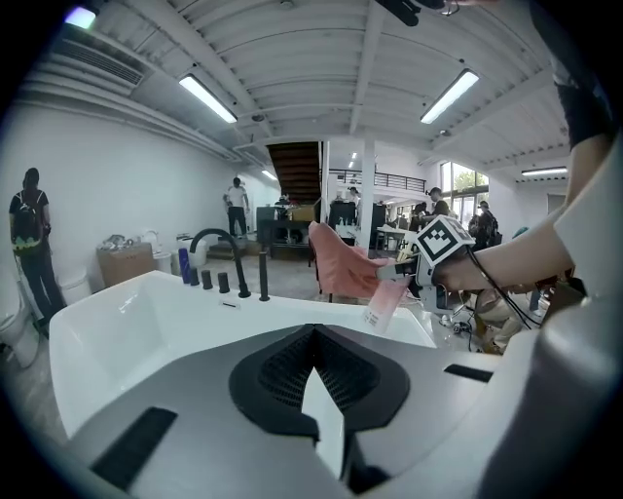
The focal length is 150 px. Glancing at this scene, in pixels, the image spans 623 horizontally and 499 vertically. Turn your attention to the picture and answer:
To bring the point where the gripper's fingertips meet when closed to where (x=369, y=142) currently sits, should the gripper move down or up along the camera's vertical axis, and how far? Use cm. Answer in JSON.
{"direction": "up", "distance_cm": 231.7}

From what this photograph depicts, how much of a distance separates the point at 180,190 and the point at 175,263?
1585 millimetres

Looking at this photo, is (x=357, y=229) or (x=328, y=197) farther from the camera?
(x=328, y=197)

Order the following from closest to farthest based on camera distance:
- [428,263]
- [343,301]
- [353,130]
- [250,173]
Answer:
[428,263] → [343,301] → [353,130] → [250,173]

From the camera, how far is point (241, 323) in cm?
51.4

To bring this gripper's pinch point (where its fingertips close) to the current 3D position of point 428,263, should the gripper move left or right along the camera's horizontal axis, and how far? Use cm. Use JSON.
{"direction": "right", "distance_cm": 18.8}

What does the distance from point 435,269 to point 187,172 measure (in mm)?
4031

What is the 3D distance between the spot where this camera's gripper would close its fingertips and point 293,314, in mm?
458

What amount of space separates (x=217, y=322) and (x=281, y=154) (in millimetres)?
4092

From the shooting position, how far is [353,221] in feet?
9.79

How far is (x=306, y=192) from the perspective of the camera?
4.49 meters

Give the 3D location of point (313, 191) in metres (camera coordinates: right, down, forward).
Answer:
(0.059, -1.844, 4.464)

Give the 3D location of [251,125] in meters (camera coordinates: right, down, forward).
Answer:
(-1.303, -2.689, 2.479)

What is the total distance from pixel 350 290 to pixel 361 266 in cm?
24.1

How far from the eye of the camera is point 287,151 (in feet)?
11.04

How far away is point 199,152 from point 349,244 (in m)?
3.99

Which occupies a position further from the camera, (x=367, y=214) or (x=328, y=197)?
(x=328, y=197)

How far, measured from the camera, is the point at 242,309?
541 mm

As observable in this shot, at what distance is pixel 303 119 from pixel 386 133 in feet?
5.96

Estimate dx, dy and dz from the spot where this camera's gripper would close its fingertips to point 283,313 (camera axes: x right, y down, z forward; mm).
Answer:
(-115, 187, 414)

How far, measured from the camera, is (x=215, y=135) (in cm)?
253.6

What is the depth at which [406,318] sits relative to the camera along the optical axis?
1.556 feet

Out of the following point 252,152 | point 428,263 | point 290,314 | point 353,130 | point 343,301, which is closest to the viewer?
point 428,263

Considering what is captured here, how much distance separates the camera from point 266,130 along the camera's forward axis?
2483mm

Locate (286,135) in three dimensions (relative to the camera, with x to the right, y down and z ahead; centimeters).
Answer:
(-55.5, -249.0, 272.3)

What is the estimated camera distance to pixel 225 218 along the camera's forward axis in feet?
12.81

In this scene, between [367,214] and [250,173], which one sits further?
[250,173]
